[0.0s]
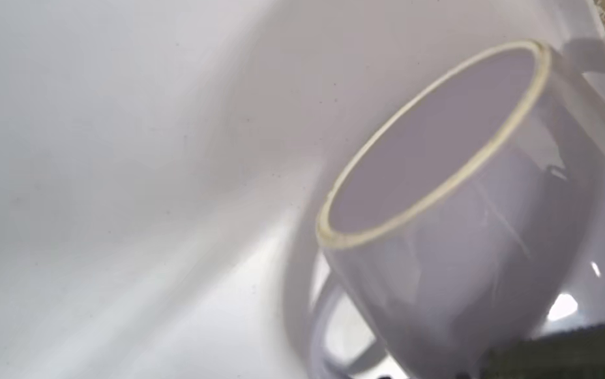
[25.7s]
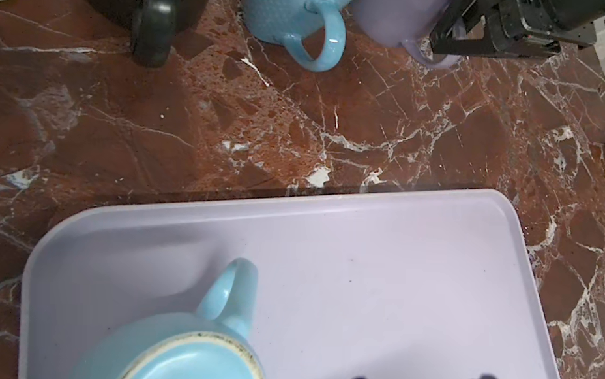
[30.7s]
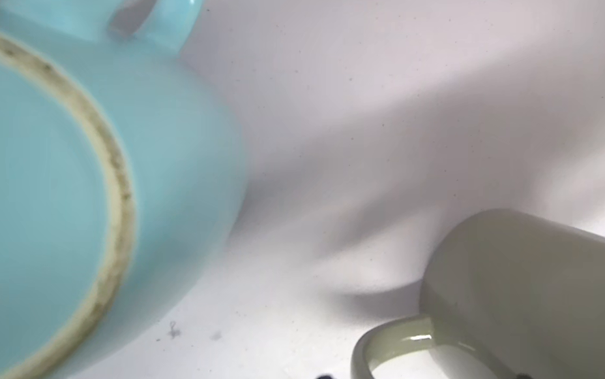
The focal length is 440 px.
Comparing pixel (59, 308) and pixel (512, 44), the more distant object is pixel (512, 44).
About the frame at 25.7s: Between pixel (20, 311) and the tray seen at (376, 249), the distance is 0.210 metres.
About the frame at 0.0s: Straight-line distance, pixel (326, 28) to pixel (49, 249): 0.096 metres.
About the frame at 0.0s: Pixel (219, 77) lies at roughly 0.139 metres from the camera.
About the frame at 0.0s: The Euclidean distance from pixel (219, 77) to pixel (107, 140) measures 0.033 metres.
